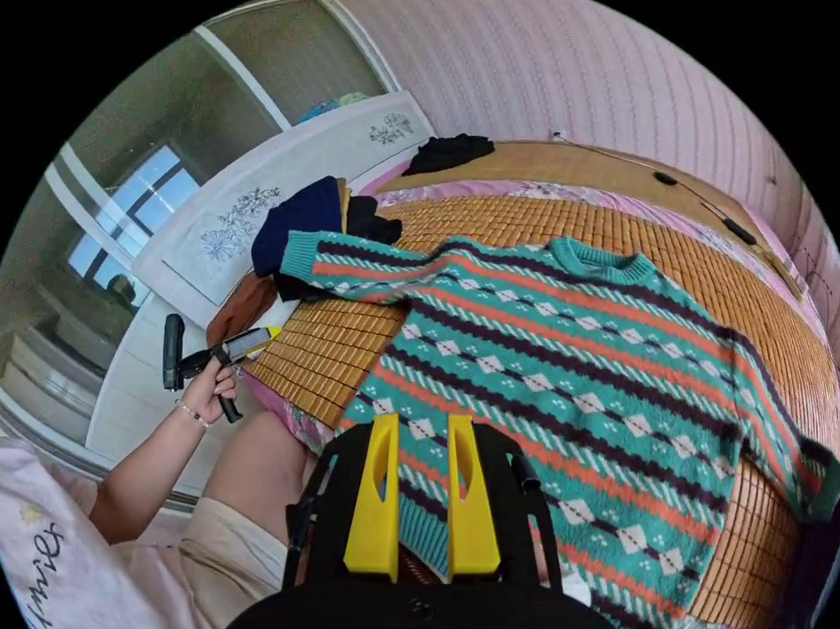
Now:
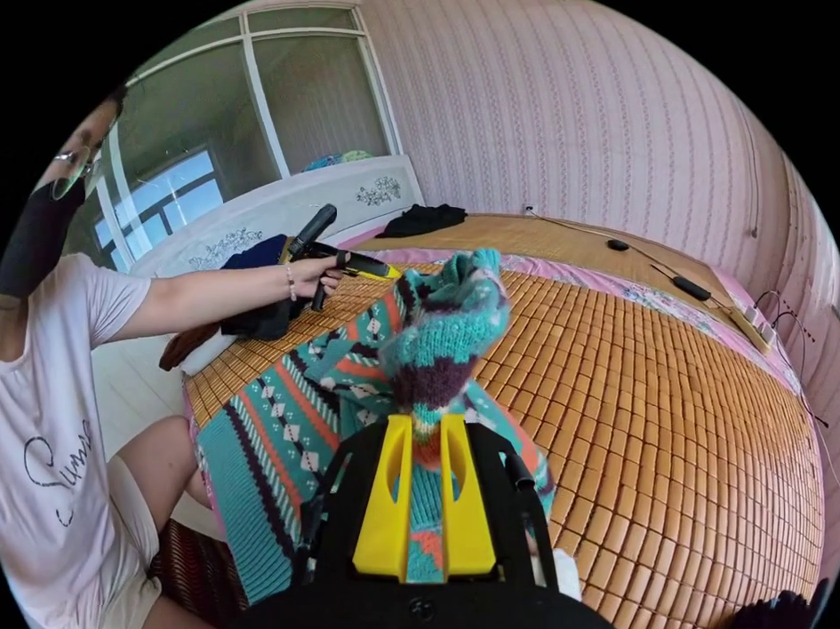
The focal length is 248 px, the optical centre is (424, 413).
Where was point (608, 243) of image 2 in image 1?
[655, 176]
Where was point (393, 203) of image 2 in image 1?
[407, 139]
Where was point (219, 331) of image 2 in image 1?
[278, 299]
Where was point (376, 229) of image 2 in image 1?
[399, 166]
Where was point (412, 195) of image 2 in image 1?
[424, 128]
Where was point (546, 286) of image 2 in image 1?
[640, 224]
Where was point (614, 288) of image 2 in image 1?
[689, 228]
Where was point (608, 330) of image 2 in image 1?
[706, 273]
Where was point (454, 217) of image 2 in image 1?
[482, 146]
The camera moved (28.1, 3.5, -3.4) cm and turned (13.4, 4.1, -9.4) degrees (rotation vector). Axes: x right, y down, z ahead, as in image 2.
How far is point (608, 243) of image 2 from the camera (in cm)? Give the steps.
Same point in image 1: (655, 176)
Lens distortion: too large to triangulate
Estimated depth ≈ 73.6 cm
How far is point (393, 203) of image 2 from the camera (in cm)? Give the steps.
Same point in image 1: (407, 139)
Lens distortion: too large to triangulate
Estimated depth ≈ 131.3 cm
